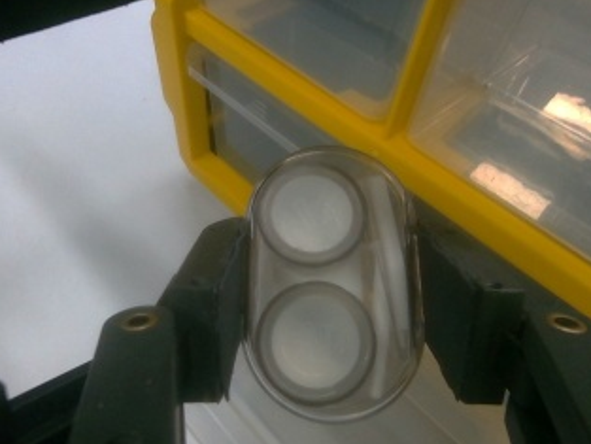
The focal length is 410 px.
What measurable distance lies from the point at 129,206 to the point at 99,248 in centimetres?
3.5

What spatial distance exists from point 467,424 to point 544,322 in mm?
177

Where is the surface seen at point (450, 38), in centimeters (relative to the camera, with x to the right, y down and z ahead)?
(4.7, -5.6, 12.5)

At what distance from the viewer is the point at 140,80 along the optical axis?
349 millimetres

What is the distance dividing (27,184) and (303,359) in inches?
10.70

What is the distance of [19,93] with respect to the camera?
1.068 feet

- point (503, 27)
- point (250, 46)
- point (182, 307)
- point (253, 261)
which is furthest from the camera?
point (250, 46)

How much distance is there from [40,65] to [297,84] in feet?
0.963

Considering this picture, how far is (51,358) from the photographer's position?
0.685 ft

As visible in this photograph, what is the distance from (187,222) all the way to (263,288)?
19.6cm

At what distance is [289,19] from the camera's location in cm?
16.7

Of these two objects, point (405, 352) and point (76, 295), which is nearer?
point (405, 352)

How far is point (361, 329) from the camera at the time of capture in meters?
0.078

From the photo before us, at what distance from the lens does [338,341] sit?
0.077 m

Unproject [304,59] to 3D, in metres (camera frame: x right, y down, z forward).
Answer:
(0.004, -0.067, 0.168)

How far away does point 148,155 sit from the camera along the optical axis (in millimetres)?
299

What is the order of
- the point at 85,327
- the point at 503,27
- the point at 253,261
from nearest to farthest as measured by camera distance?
the point at 253,261 → the point at 503,27 → the point at 85,327

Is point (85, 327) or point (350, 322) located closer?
point (350, 322)

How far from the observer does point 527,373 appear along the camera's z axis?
6.3 cm

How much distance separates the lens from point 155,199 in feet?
0.907

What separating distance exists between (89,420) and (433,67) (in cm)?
13.2

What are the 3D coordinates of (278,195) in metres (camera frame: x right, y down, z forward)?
(-0.004, -0.006, 0.088)

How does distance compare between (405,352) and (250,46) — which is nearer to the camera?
(405,352)
